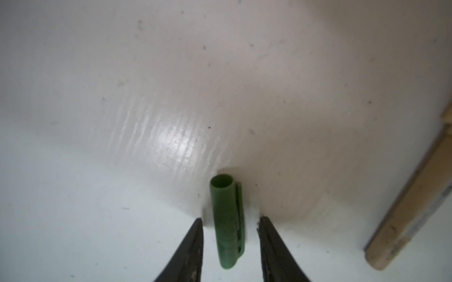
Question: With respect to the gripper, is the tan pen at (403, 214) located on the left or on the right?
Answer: right

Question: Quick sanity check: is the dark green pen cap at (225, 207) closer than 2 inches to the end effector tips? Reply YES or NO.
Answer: YES

